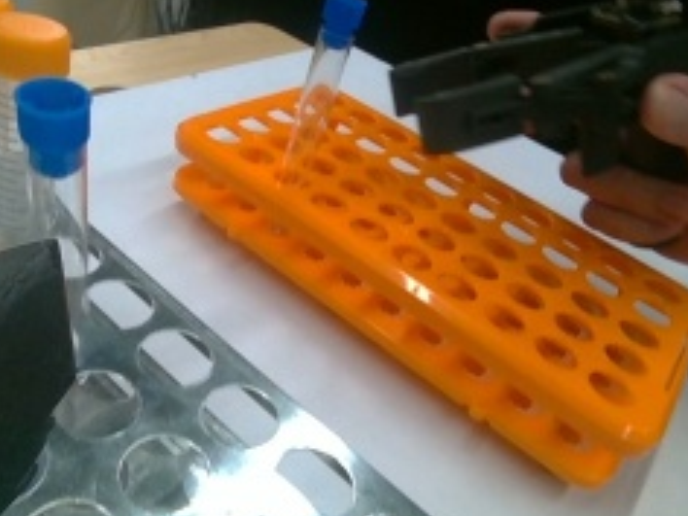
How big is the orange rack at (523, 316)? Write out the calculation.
True size ≈ 23.9 cm
Edge pixels: (181, 125), (669, 410)
Size in the image = √((669 − 181)² + (410 − 125)²) = 565 px
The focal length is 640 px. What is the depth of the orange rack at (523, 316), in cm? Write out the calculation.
Depth = focal length × true size / size in the image = 640 × 23.9 / 565 = 27.1 cm
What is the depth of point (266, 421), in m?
0.152
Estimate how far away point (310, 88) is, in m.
0.269
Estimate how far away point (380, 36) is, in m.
1.277
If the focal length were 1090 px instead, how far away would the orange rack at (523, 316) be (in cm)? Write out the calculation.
Depth = focal length × true size / size in the image = 1090 × 23.9 / 565 = 46.1 cm
